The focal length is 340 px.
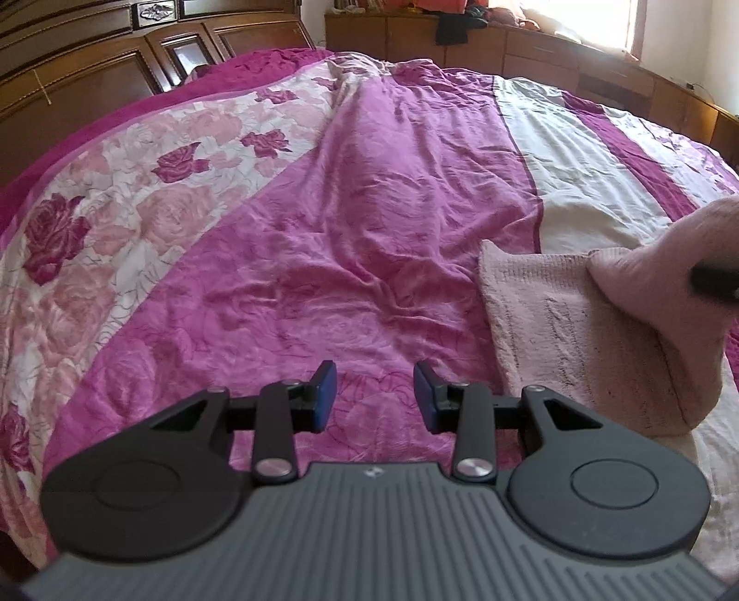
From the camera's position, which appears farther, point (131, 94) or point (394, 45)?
point (394, 45)

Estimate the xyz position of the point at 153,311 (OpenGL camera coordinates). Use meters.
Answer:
(-0.218, -0.025, -0.289)

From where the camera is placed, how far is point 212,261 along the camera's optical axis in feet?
1.147

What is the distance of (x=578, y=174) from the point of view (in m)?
0.547

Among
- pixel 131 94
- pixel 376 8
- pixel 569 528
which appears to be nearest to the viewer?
pixel 569 528

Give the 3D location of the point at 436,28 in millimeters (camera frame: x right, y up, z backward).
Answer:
(395, 1625, -1705)

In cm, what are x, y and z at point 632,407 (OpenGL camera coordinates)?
(22.5, -10.6, -22.2)

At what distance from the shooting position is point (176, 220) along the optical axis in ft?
1.206

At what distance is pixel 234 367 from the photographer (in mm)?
259

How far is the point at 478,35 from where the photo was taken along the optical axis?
66.33 inches

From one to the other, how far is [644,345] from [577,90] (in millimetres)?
2266

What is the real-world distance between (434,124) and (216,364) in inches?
25.32

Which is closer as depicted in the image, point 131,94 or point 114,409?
point 114,409

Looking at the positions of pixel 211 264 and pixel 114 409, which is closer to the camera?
pixel 114 409

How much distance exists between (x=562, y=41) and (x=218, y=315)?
96.96 inches

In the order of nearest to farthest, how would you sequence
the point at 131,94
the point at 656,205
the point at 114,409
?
1. the point at 114,409
2. the point at 656,205
3. the point at 131,94

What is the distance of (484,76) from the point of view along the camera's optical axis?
107.9 cm

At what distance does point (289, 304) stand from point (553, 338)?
0.250 metres

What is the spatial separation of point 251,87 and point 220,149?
0.324 metres

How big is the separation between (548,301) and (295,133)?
0.522 metres

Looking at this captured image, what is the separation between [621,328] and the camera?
0.288 m

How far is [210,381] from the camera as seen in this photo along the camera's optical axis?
24.2 centimetres

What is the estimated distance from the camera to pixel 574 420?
74 millimetres
